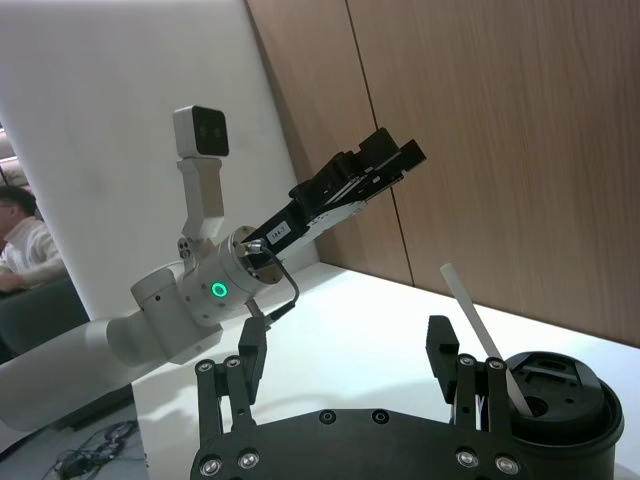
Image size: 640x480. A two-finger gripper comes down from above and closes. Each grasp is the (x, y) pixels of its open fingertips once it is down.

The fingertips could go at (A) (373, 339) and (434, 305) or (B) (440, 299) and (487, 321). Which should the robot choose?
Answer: B

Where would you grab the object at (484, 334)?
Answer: [[437, 329], [496, 295]]

